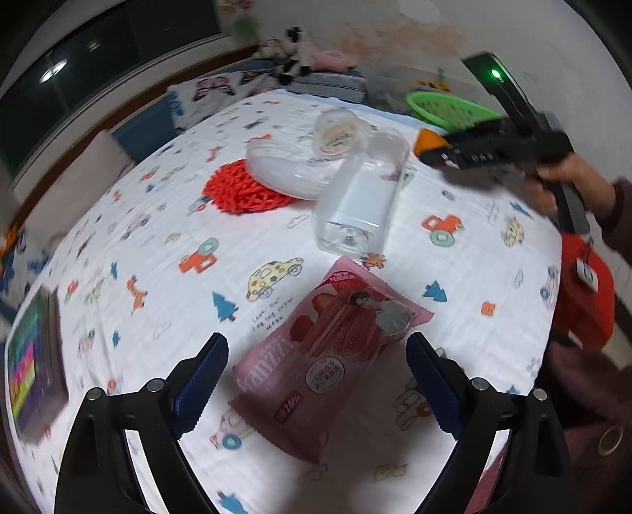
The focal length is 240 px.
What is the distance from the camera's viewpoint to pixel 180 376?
7.3 centimetres

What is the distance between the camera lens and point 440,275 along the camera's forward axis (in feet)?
0.555

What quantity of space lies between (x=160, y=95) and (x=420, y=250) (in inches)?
61.75

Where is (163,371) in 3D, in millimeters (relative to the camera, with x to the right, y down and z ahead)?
(-120, 80, 153)

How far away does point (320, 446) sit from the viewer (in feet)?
0.316

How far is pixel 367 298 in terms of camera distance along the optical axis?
13.6 cm

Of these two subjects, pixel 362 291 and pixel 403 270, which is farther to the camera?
pixel 403 270

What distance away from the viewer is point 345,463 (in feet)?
0.359

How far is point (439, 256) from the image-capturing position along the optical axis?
0.178m

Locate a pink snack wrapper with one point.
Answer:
[327,355]

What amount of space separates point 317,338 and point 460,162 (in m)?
0.200

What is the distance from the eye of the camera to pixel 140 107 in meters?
0.867

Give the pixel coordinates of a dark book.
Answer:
(35,367)

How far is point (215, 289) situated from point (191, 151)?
312 mm

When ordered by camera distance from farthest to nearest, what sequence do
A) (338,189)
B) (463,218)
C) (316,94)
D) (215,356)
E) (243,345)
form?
(316,94), (338,189), (463,218), (243,345), (215,356)

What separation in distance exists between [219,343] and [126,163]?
3.735ft

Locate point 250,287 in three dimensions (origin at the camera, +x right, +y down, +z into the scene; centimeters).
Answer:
(-5.1, 1.4, 18.5)

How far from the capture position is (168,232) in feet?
0.780

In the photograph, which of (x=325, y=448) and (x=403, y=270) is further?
(x=403, y=270)
